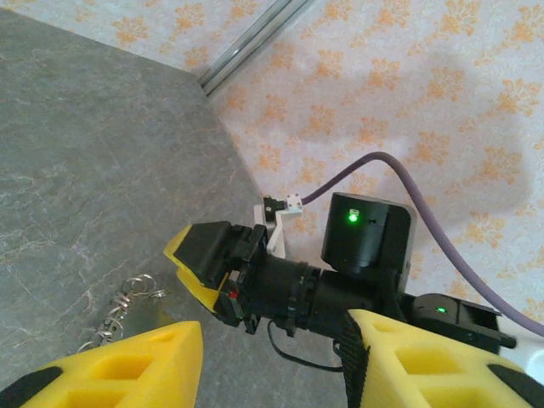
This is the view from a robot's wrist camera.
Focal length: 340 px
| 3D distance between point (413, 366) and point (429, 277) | 52 cm |
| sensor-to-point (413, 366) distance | 7 cm |
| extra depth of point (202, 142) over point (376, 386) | 49 cm |
